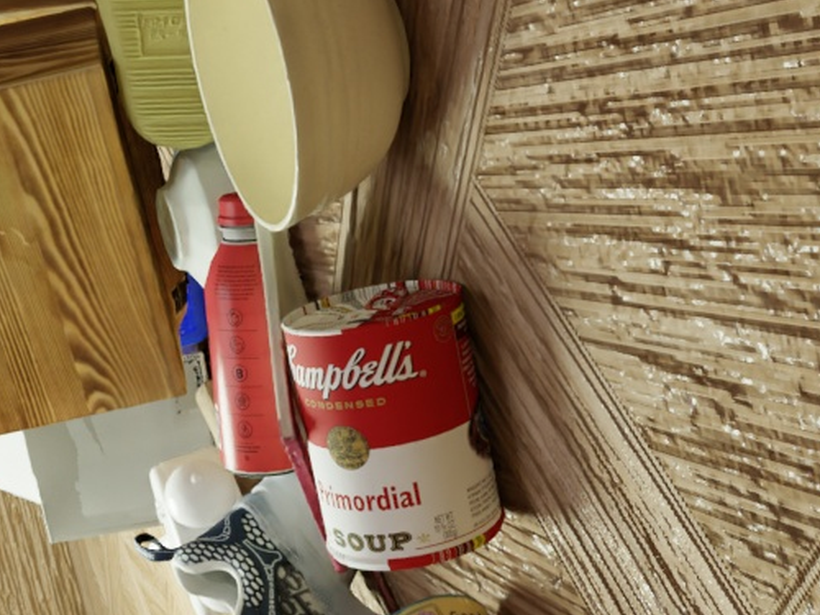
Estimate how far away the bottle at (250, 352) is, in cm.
95.0
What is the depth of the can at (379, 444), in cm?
71.4
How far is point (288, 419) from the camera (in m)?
0.820
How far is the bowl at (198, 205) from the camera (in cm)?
101.0
